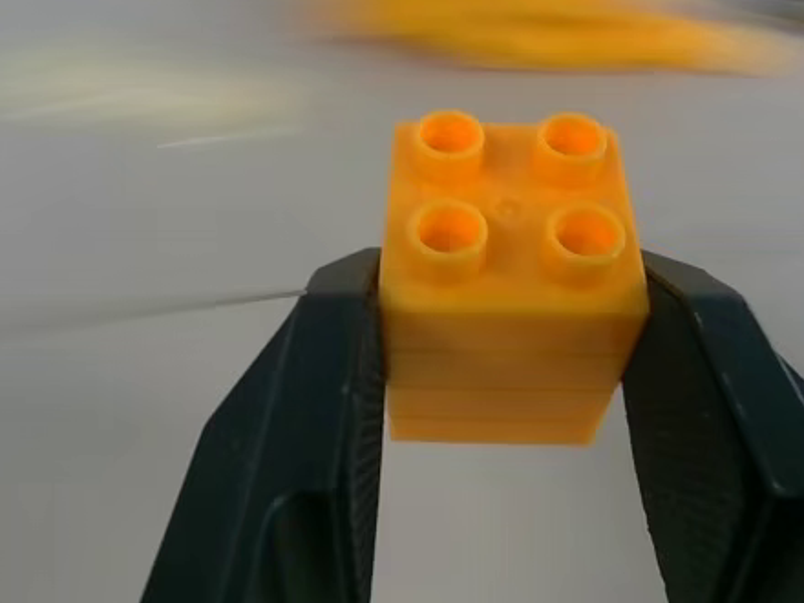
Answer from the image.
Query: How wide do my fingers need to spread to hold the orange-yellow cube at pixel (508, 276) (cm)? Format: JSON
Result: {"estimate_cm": 3.1}
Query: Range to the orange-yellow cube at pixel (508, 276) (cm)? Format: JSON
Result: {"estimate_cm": 8.4}
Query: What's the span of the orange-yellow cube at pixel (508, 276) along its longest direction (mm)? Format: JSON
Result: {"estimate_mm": 45}
